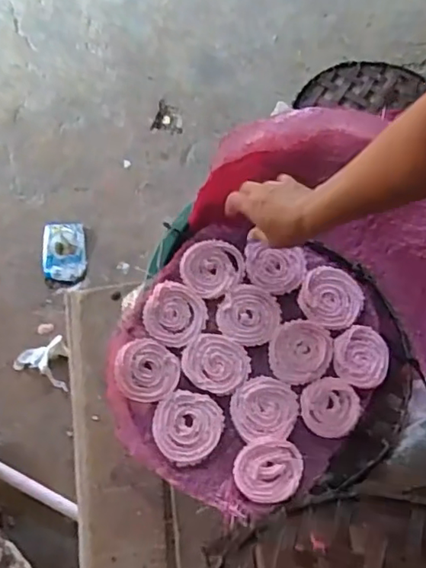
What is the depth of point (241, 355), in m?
0.688
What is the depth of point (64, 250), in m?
1.290
